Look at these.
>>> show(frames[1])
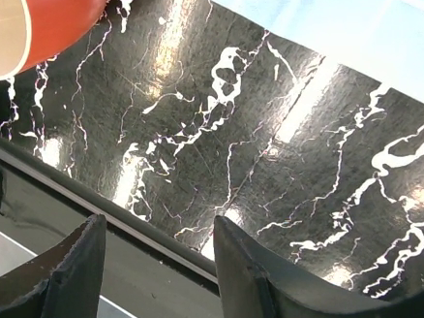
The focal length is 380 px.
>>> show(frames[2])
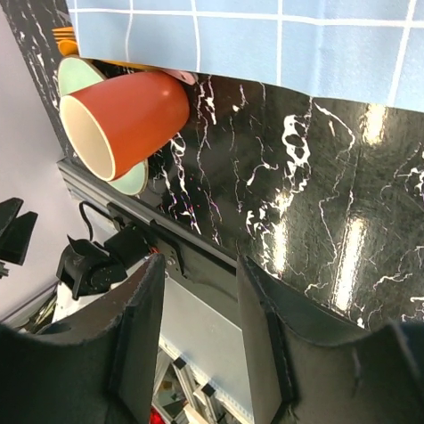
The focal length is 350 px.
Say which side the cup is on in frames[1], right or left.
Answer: Left
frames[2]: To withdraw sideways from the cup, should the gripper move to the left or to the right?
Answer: Right
